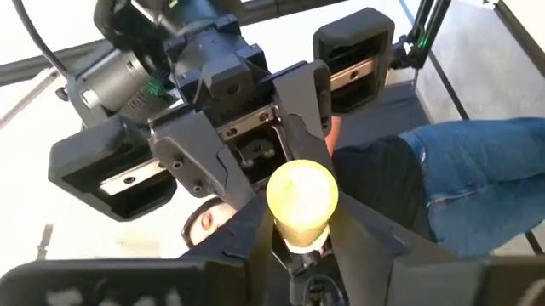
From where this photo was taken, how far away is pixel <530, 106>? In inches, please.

It's 54.1 in away.

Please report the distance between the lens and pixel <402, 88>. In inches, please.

It's roughly 104.0 in from the lens.

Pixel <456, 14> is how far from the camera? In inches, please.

69.4 in.

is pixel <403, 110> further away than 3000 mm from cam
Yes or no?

No

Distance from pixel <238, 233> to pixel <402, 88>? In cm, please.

Best guess: 291.1 cm.

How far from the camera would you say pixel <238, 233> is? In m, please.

Roughly 0.070 m.

